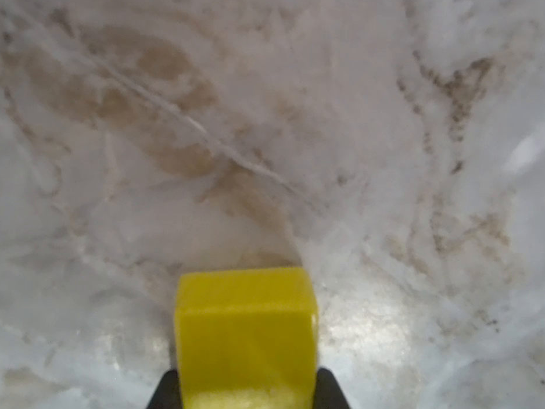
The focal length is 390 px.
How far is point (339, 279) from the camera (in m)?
0.092
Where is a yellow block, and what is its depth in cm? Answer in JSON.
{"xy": [246, 316], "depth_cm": 7.8}
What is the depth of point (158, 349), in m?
0.095
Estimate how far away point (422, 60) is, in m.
0.077
